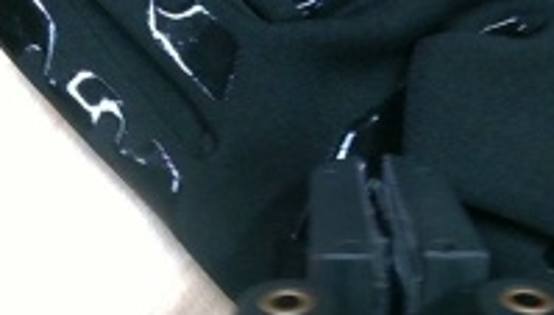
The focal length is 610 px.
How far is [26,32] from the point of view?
12.3cm

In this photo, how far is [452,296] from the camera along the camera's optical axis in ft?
0.265

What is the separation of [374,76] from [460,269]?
2.71 inches

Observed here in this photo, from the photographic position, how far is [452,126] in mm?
128

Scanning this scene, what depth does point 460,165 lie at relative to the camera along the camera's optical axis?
0.122 meters

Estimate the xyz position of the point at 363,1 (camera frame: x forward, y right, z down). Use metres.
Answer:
(0.148, 0.021, -0.037)

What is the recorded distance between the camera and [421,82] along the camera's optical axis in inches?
5.28

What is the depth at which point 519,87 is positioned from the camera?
13.7 centimetres

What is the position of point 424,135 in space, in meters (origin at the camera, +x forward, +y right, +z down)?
(0.126, 0.031, -0.005)

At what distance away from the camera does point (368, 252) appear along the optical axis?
8.3 cm

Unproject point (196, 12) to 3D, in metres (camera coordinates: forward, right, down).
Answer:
(0.140, -0.017, -0.032)

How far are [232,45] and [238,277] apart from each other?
55 millimetres

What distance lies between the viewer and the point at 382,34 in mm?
141

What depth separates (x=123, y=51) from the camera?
132 millimetres

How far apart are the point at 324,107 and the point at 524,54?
0.167ft
